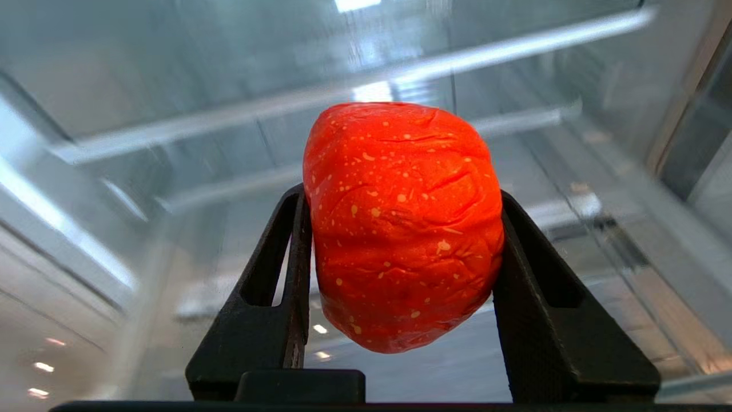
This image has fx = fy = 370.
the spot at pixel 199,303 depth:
15.3 inches
